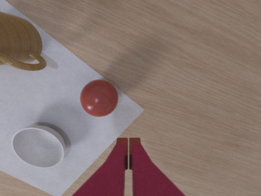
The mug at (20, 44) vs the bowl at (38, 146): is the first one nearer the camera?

yes

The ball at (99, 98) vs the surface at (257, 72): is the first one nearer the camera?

yes

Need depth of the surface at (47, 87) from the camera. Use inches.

10.2in

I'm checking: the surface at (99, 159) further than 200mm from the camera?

yes

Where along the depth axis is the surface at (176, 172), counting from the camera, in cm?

34.2cm

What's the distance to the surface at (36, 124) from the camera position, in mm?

289mm

